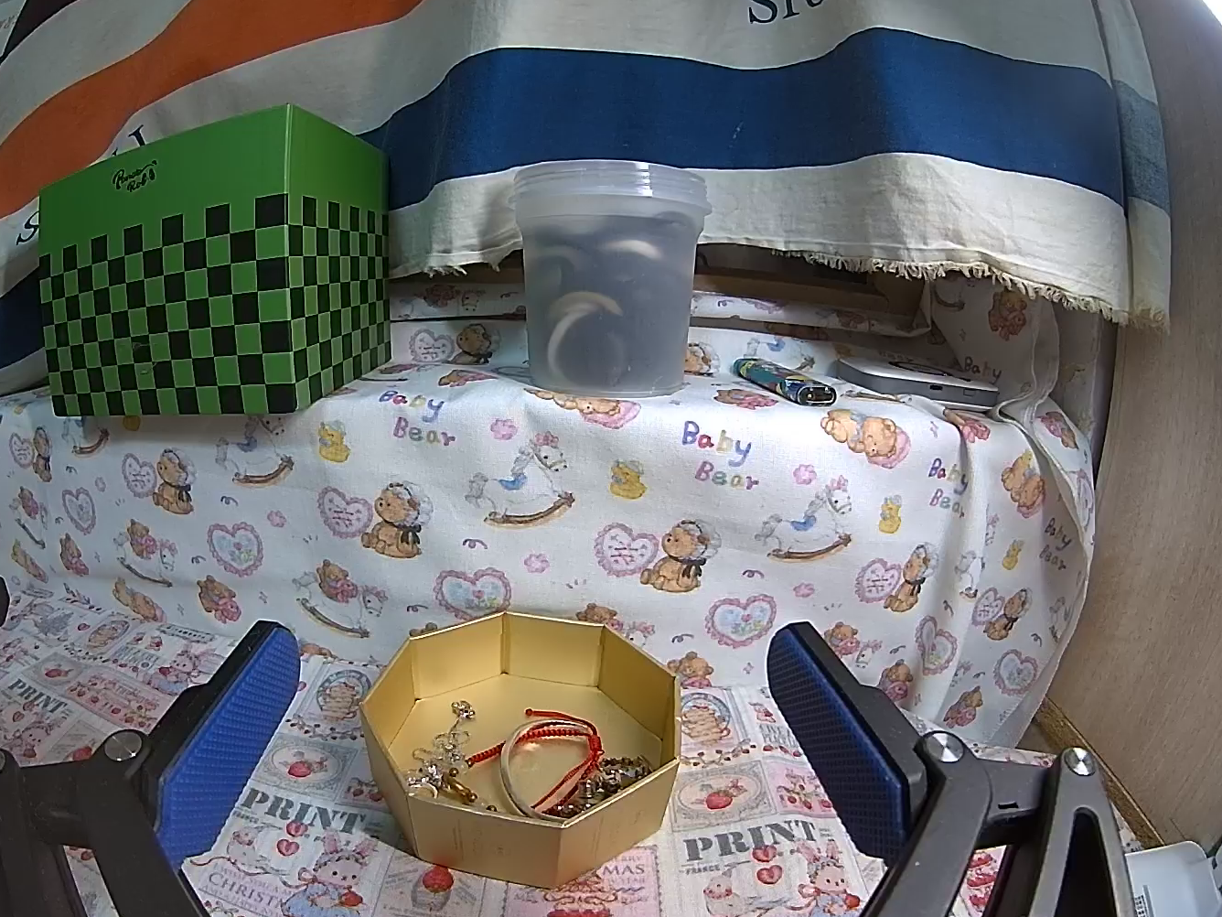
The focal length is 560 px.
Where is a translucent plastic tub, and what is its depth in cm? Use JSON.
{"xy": [608, 231], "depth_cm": 22.4}
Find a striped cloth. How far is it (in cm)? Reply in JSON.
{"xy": [893, 53], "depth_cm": 16.2}
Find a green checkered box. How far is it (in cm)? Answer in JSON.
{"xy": [212, 273], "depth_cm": 19.9}
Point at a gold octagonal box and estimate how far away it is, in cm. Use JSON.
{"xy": [507, 665], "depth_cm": 26.8}
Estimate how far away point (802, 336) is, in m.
0.319
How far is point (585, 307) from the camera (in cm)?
23.8
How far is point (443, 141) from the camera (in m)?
0.247
